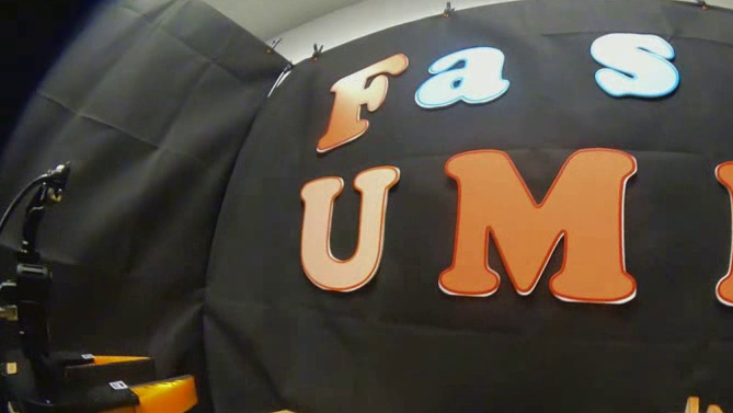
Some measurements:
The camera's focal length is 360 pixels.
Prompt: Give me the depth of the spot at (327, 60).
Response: Maybe 123.8 cm.

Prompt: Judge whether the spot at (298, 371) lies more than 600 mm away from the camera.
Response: yes

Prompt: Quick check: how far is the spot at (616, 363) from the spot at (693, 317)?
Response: Somewhere around 15.7 cm.

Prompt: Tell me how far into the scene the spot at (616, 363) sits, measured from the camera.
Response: Depth: 39.1 cm.

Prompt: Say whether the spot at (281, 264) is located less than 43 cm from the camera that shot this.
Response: no

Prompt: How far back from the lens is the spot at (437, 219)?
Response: 66.4 cm or so.

